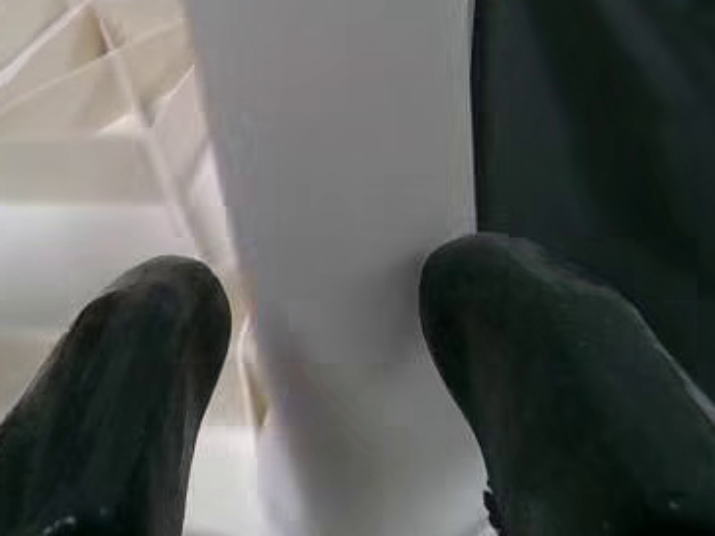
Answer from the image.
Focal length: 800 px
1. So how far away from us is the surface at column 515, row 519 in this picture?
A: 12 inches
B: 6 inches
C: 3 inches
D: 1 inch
C
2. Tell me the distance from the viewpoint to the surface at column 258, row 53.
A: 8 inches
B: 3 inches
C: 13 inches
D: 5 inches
B
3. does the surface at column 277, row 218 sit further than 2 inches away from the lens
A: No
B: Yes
B
